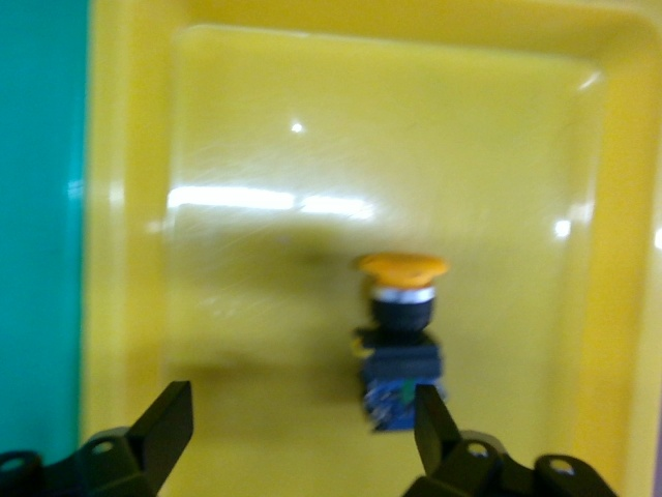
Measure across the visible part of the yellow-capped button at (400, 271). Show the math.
Real span ≈ 4.1 cm
Opposite edges: (364, 271), (446, 271)
Apparent span = 446 - 364 = 82 px
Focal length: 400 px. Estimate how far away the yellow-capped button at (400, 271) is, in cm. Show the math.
Depth = focal length * real span / apparent span = 400 * 4.1 / 82 = 20.0 cm
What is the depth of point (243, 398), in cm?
19.9
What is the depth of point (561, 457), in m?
0.100
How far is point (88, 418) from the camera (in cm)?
16.6
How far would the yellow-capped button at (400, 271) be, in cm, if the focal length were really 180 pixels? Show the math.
Depth = focal length * real span / apparent span = 180 * 4.1 / 82 = 9.0 cm
